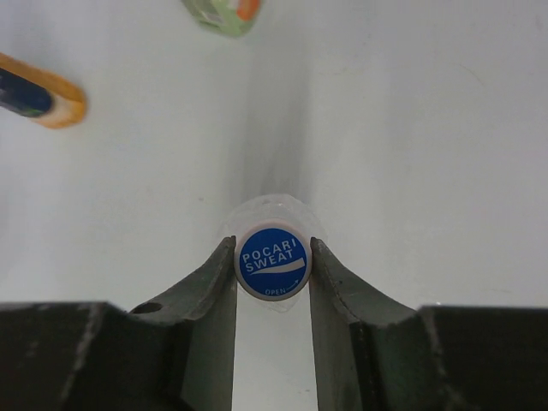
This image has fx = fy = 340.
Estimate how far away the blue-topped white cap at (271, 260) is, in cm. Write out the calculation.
Physical span ≈ 2.8 cm
Edges: (235, 260), (311, 260)
Span in pixels = 311 − 235 = 76 px
Depth = focal length × physical span / span in pixels = 340 × 2.8 / 76 = 12.5 cm
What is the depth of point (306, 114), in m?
0.368
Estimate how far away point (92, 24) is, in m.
0.443
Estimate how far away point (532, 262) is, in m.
0.309
